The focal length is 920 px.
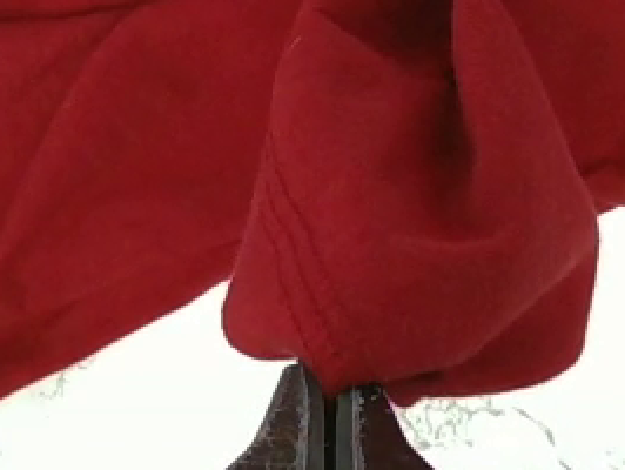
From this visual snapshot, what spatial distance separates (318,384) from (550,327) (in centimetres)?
6.6

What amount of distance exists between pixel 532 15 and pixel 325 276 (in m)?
0.089

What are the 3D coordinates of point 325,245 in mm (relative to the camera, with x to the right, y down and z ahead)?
(2, 2, 147)

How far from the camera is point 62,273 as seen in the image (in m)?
0.308

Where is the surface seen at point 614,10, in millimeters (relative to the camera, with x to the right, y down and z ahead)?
(68, -51, 206)

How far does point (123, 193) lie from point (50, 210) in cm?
2.5

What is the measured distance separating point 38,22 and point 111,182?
5.5cm

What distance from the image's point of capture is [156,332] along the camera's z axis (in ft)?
1.058

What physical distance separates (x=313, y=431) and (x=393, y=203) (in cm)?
4.9

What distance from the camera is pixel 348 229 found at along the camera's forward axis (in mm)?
147

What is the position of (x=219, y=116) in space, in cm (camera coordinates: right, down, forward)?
(-2.8, -3.6, 28.1)

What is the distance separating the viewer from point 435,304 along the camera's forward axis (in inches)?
5.93

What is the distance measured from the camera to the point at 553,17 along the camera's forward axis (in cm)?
20.2

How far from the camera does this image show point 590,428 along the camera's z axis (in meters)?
0.294

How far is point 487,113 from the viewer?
155 mm

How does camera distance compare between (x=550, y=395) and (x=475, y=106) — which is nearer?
(x=475, y=106)

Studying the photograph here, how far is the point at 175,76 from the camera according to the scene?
0.280 metres

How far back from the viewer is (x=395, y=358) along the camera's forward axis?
149 mm

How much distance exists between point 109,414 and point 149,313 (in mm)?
43
